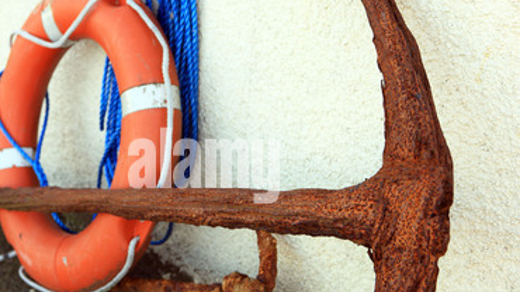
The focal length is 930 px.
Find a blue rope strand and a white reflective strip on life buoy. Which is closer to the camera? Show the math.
Blue rope strand: pixel (21, 150), depth: about 231.7 cm
White reflective strip on life buoy: pixel (148, 98), depth: about 203.3 cm
Compare the depths: 203.3 < 231.7
Answer: white reflective strip on life buoy
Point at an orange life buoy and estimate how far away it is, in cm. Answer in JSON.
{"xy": [139, 121], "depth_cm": 203.5}
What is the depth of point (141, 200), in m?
1.87
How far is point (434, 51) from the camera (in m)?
1.71
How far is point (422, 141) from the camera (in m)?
1.56
